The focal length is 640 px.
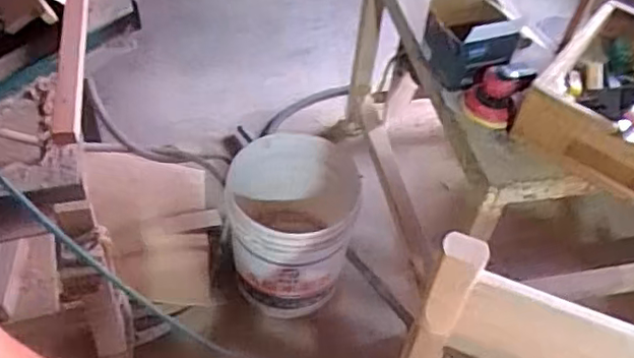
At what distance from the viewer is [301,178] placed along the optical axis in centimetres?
157.3

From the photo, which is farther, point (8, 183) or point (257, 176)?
point (257, 176)

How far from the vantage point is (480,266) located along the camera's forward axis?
628 mm

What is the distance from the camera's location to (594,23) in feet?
4.123

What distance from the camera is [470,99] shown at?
125.6cm

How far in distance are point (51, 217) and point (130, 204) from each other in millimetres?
891

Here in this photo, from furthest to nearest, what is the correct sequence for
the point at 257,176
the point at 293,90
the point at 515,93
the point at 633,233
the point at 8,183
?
the point at 293,90
the point at 633,233
the point at 257,176
the point at 515,93
the point at 8,183

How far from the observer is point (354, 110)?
204.7 cm

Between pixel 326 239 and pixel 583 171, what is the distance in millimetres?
508

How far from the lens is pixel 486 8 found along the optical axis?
4.511 ft

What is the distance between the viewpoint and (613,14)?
1245mm

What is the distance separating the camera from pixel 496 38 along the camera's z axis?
3.971 ft

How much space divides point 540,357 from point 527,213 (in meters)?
1.181

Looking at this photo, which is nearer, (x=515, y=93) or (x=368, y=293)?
(x=515, y=93)

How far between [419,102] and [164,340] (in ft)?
3.816

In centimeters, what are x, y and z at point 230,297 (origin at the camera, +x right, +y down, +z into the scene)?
(-21.7, 29.5, 159.5)

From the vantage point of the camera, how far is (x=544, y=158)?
1.136 m

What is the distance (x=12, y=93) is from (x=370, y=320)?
98.4cm

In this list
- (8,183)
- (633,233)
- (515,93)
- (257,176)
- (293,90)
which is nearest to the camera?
(8,183)

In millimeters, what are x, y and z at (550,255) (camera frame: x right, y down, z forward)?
(718, 236, 1967)

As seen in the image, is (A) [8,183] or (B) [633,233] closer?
(A) [8,183]

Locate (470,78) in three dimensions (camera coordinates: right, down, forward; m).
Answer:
(0.301, -0.196, 1.252)

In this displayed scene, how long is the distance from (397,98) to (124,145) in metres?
0.844
